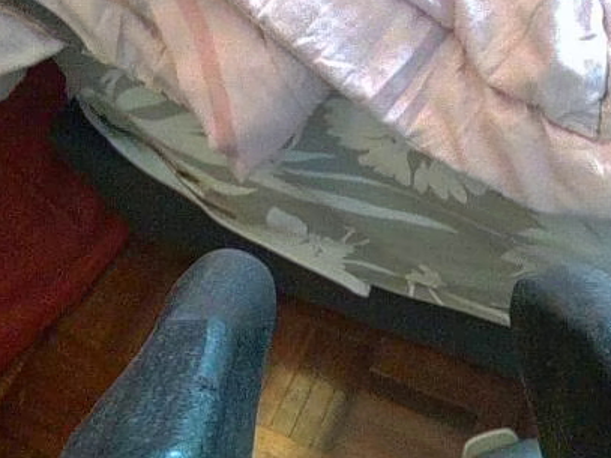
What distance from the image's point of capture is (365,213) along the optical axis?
0.428 metres

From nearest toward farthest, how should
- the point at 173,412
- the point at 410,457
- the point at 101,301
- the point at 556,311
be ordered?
1. the point at 173,412
2. the point at 556,311
3. the point at 410,457
4. the point at 101,301

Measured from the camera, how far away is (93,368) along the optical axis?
2.395 feet

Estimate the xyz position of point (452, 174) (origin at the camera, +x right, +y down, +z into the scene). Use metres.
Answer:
(0.082, -0.030, 0.336)

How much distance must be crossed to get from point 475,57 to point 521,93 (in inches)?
1.14

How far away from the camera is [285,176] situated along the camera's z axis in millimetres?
425

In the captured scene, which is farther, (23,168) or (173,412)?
(23,168)

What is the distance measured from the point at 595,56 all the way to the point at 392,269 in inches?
9.87

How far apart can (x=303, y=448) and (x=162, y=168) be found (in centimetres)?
33.4

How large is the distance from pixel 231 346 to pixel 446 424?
24.04 inches

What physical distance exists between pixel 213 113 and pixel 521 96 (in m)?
0.158

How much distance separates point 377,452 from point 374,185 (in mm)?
355

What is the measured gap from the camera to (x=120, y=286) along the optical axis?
2.528 feet

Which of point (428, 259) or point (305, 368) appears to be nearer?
point (428, 259)

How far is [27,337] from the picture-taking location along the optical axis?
734 millimetres

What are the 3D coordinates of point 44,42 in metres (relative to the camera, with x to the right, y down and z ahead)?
(-0.160, -0.114, 0.387)

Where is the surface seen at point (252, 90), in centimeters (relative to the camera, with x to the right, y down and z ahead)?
(-2.7, -7.1, 31.8)

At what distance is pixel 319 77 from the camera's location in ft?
1.020

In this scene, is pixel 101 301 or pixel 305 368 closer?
pixel 305 368

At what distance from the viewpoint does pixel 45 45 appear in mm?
388

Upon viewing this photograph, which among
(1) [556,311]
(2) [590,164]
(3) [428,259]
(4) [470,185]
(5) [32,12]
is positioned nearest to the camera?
(1) [556,311]

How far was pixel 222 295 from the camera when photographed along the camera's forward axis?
0.278 feet

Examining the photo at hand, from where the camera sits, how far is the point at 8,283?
2.251 ft
